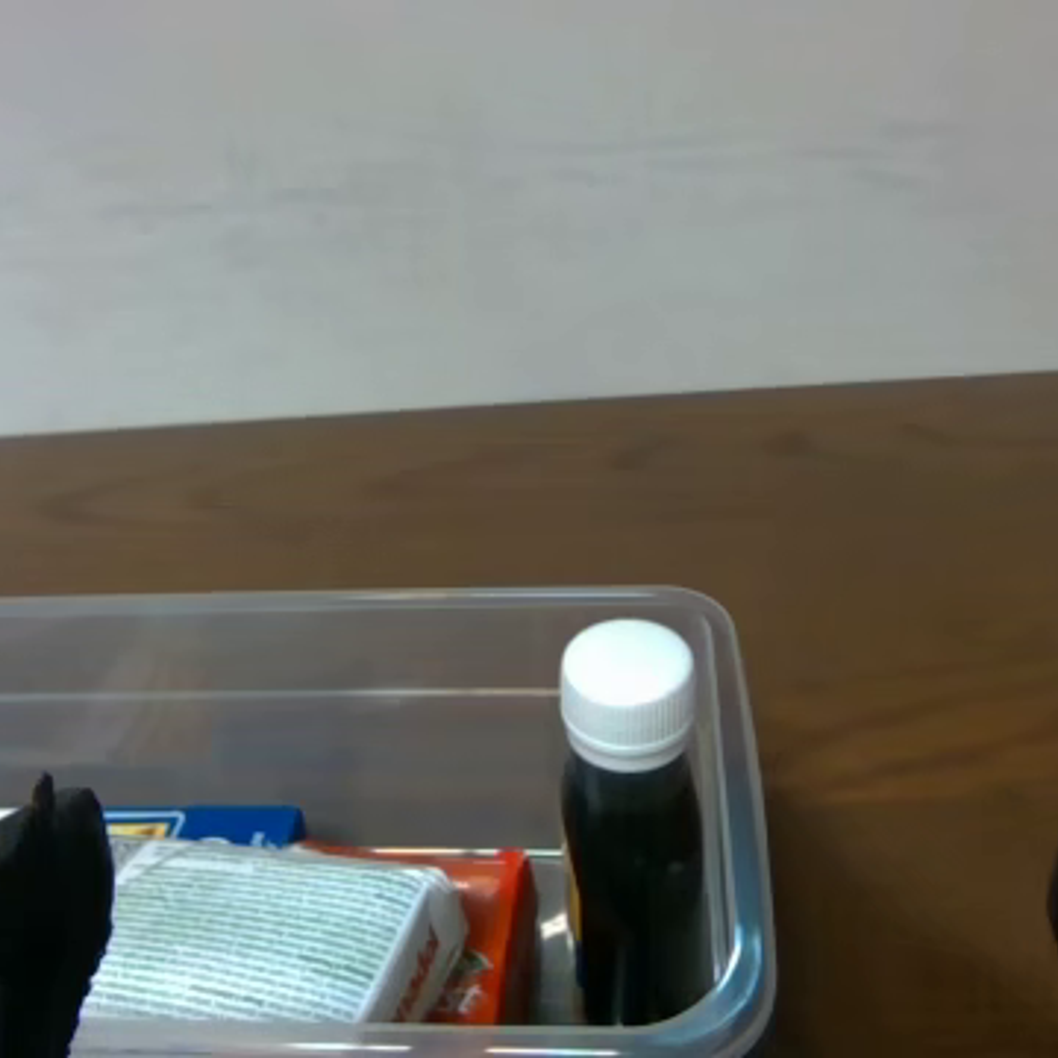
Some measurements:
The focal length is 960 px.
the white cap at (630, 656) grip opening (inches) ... 1.0
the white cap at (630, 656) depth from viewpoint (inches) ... 7.8
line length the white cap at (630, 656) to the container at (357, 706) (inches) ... 4.5
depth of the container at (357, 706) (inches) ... 11.0
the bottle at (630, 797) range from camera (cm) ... 19.8
